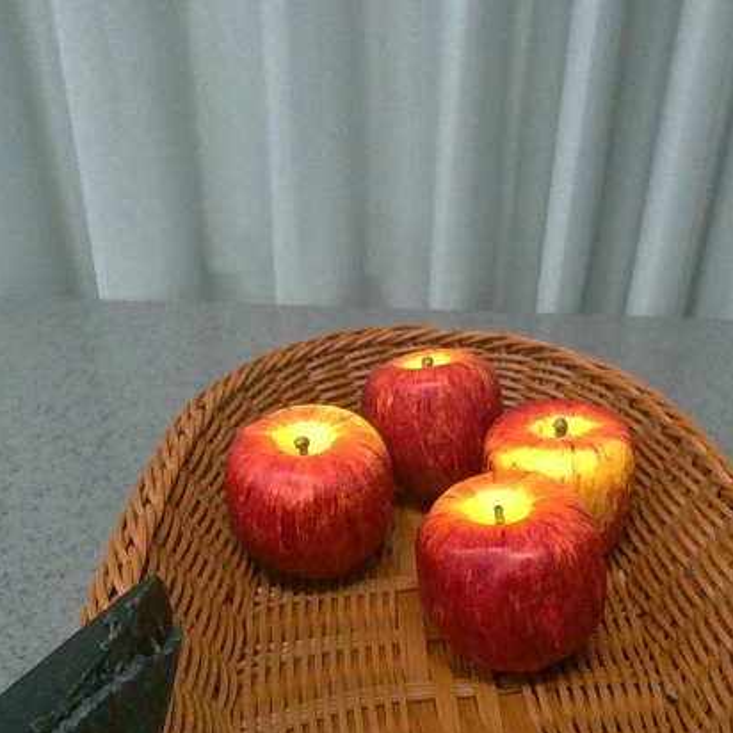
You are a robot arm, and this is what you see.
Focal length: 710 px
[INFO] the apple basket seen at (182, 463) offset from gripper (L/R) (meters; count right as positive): -0.097
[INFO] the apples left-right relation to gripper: right
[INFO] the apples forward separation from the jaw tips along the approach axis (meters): 0.107
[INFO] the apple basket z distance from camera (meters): 0.296
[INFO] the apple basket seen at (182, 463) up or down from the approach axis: down
